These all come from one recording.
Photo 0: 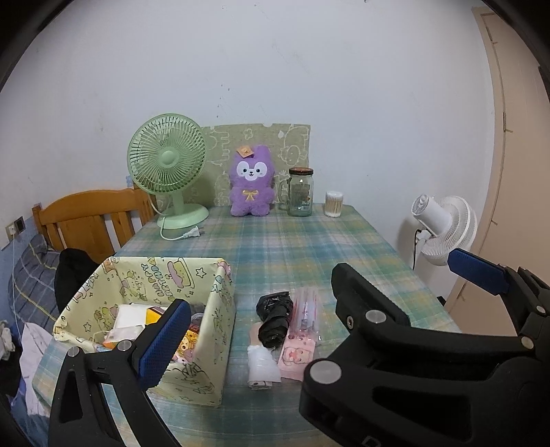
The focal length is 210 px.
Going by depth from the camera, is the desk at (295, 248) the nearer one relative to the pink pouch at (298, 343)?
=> no
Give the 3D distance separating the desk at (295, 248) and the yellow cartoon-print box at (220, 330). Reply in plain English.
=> The desk at (295, 248) and the yellow cartoon-print box at (220, 330) sit about 30.1 centimeters from each other.
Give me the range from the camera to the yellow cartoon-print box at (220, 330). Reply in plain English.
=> The distance between the lens and the yellow cartoon-print box at (220, 330) is 19.5 centimeters.
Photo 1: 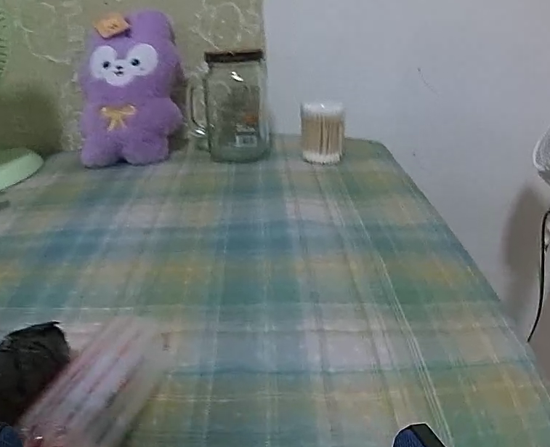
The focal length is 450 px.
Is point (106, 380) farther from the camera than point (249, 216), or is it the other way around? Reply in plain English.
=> In this photo, of point (106, 380) and point (249, 216), the more distant one is point (249, 216).
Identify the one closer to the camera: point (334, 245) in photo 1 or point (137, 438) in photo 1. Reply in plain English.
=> When point (334, 245) in photo 1 and point (137, 438) in photo 1 are compared by distance to the camera, the closer is point (137, 438) in photo 1.
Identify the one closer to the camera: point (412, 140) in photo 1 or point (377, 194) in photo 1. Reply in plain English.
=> Checking point (412, 140) in photo 1 against point (377, 194) in photo 1, the one with less depth is point (377, 194) in photo 1.
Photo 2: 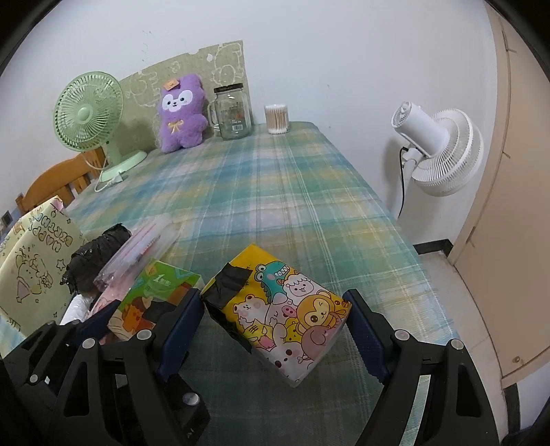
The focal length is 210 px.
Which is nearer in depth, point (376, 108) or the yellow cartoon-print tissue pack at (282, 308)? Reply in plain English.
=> Of point (376, 108) and the yellow cartoon-print tissue pack at (282, 308), the shallower in depth is the yellow cartoon-print tissue pack at (282, 308).
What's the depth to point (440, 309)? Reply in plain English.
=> In this image, the depth of point (440, 309) is roughly 11.4 centimeters.
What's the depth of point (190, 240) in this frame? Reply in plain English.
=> Relative to the camera, point (190, 240) sits at a depth of 20.4 centimeters.
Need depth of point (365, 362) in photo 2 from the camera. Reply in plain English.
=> In camera coordinates, point (365, 362) in photo 2 has a depth of 7.5 centimeters.
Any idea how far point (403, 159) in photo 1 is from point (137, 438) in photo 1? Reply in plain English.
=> A string stretched from point (403, 159) in photo 1 to point (137, 438) in photo 1 would measure 60.2 centimeters.
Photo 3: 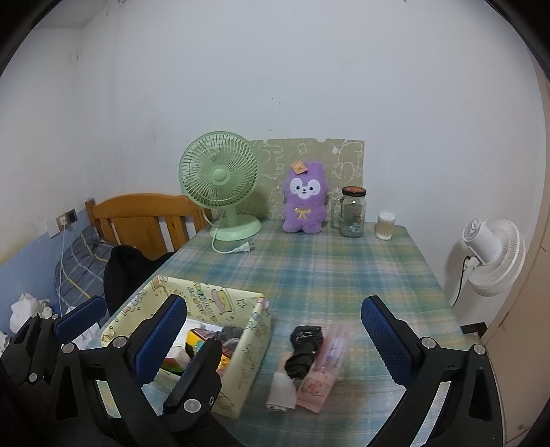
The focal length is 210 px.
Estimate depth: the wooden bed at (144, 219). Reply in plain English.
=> The camera sees the wooden bed at (144, 219) at a depth of 87.6 centimeters.
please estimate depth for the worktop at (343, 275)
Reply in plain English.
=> The camera's distance to the worktop at (343, 275) comes out to 44.9 centimeters.
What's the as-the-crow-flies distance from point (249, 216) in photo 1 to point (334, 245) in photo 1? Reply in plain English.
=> The distance of point (249, 216) in photo 1 from point (334, 245) in photo 1 is about 9.0 centimeters.
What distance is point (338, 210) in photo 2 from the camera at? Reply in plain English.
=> Measured from the camera, point (338, 210) in photo 2 is 21.4 centimeters away.
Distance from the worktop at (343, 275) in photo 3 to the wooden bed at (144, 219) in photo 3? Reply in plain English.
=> distance from the wooden bed at (144, 219) in photo 3 to the worktop at (343, 275) in photo 3 is roughly 89.8 centimeters
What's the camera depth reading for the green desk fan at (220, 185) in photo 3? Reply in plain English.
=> The range from the camera to the green desk fan at (220, 185) in photo 3 is 51.8 centimeters.
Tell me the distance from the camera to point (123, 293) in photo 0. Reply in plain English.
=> Along the camera's viewing axis, point (123, 293) in photo 0 is 26.4 centimeters out.
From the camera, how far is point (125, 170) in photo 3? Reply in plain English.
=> Looking through the camera, point (125, 170) in photo 3 is about 80.5 centimeters away.
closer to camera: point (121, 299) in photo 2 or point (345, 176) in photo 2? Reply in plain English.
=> Point (121, 299) in photo 2 and point (345, 176) in photo 2 differ in depth, and the closer of them is point (121, 299) in photo 2.
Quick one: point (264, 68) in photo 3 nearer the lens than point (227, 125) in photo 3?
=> yes
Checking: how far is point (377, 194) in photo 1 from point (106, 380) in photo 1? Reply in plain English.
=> From point (377, 194) in photo 1 to point (106, 380) in photo 1 it is 35.0 centimeters.
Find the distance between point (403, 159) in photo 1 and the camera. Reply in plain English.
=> Point (403, 159) in photo 1 appears at a camera distance of 68.7 centimeters.
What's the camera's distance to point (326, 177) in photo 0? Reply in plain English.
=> In camera coordinates, point (326, 177) in photo 0 has a depth of 70.3 centimeters.
